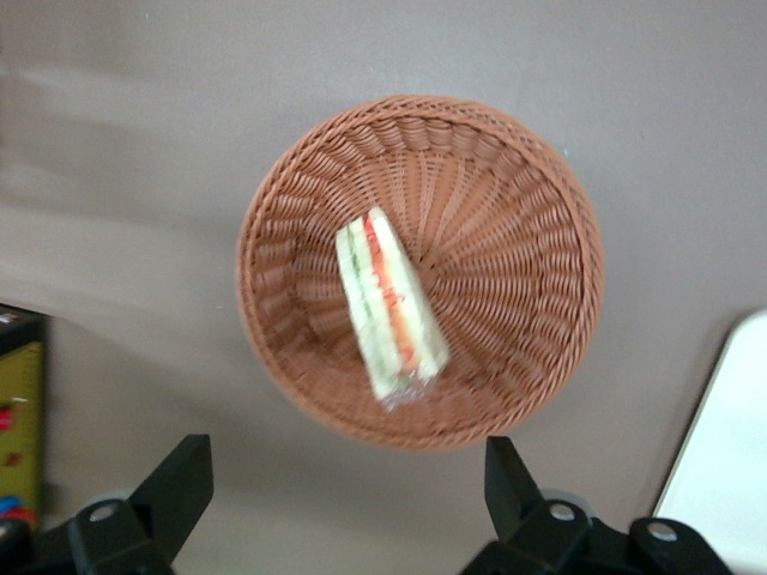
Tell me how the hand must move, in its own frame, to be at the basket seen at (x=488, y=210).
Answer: Right: 9.9 cm; up: 8.3 cm; forward: 24.4 cm.
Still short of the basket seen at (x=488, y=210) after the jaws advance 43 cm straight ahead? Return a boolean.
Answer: False
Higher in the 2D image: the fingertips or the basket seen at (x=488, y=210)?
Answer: The basket seen at (x=488, y=210).
